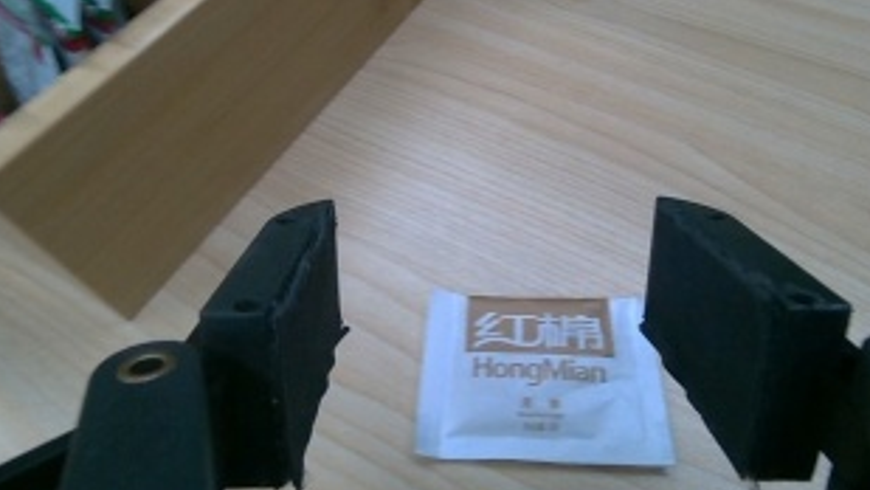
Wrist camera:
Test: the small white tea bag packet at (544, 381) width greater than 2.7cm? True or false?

true

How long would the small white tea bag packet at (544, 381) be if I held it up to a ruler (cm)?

approximately 7cm

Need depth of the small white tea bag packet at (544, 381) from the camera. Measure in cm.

approximately 18cm

